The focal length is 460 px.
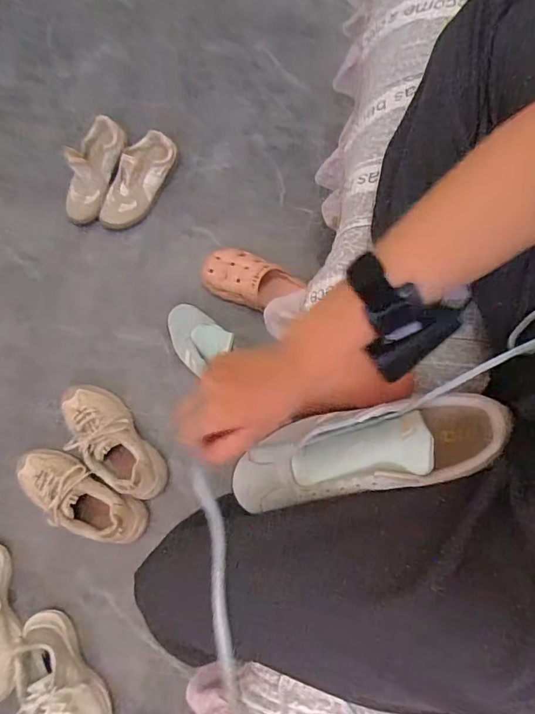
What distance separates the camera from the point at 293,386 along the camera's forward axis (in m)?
0.331

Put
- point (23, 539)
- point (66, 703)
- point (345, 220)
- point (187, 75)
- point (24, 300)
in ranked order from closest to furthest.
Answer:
point (345, 220) → point (66, 703) → point (23, 539) → point (24, 300) → point (187, 75)

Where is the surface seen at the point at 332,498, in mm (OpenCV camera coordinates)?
(57, 125, 404)

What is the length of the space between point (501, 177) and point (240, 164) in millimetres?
847

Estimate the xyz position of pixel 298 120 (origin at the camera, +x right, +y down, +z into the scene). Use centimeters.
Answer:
(7.0, -52.3, 101.8)

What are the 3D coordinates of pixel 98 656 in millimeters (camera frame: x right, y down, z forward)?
(-303, 537, 824)

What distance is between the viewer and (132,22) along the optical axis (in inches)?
41.48

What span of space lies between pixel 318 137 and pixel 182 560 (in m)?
0.922

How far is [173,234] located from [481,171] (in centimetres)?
84.0

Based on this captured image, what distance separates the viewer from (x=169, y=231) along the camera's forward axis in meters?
1.022

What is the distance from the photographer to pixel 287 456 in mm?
434

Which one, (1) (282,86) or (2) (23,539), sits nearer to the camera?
(2) (23,539)

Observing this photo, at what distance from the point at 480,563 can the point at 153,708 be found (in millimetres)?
750

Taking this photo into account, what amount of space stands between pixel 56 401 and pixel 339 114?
0.869 m

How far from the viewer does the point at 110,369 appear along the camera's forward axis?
932 millimetres

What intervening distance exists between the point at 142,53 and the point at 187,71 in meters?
0.110

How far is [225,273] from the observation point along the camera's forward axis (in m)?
1.013

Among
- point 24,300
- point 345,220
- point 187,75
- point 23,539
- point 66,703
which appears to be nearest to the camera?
point 345,220

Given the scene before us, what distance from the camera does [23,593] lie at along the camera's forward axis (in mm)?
843

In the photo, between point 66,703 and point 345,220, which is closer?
point 345,220

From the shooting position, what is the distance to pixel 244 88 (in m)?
1.083

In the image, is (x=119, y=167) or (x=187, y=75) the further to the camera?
(x=187, y=75)

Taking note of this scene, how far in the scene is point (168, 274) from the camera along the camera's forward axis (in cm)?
101.3
